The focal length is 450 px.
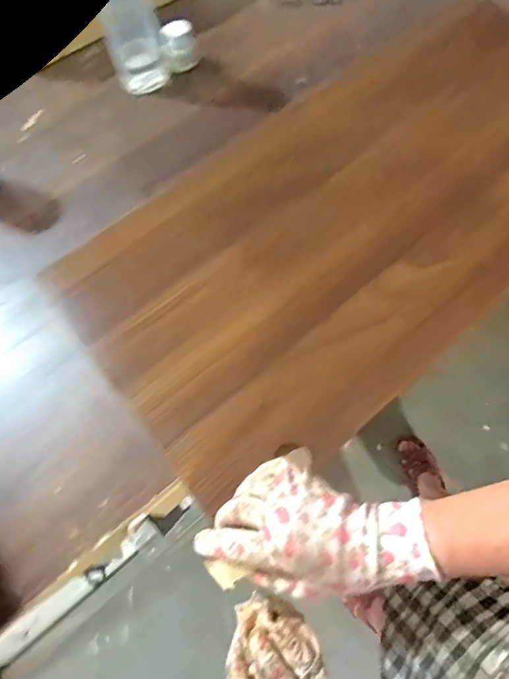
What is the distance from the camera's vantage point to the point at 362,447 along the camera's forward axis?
122.2 centimetres

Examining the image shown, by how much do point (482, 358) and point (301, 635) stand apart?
1145 mm

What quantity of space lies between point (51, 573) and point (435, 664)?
1.116 ft

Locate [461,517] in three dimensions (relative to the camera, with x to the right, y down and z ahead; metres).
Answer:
(0.148, 0.127, 0.319)

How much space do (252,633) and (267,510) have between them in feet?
0.448

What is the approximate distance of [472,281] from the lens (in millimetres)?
1313

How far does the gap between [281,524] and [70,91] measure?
2.114 ft

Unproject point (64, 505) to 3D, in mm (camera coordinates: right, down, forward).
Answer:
(-184, 160, 432)

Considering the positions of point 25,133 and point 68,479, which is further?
point 25,133

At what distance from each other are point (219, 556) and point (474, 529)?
0.609ft

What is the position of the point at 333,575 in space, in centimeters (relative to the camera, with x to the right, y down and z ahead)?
(5.6, 16.8, 31.9)

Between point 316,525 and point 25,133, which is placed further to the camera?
point 25,133

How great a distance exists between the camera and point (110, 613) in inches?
42.61

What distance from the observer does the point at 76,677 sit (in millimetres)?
1025

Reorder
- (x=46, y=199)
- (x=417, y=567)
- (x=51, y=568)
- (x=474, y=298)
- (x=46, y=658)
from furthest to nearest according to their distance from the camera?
(x=474, y=298) → (x=46, y=658) → (x=46, y=199) → (x=51, y=568) → (x=417, y=567)

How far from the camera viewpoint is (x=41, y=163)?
600 mm

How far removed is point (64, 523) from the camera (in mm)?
426

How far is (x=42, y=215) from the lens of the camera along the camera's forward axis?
1.897 feet

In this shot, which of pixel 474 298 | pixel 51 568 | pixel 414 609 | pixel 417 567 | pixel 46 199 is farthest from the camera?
pixel 474 298

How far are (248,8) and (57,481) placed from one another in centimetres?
71.2

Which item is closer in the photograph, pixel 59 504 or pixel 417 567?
pixel 417 567

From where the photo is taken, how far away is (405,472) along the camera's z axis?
3.826ft

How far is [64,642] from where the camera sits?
1.035 m
